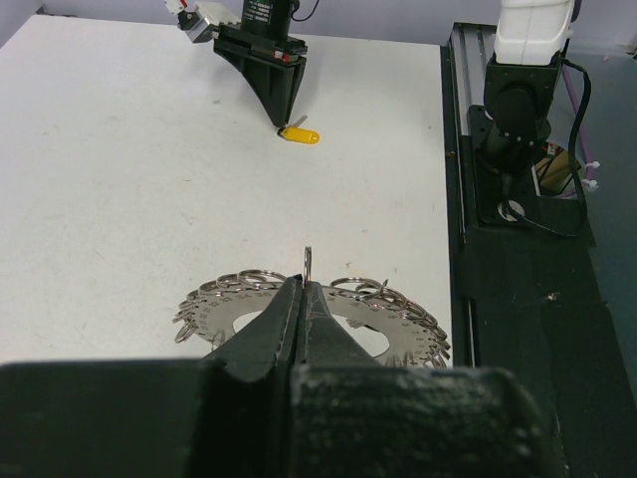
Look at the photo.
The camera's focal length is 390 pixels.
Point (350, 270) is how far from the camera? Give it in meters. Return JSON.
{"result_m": 0.413}
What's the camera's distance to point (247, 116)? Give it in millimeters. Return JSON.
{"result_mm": 538}
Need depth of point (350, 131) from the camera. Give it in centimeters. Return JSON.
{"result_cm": 52.1}
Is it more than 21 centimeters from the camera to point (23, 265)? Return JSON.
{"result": true}
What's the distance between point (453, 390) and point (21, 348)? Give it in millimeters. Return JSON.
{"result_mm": 456}
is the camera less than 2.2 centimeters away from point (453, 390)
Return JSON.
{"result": false}
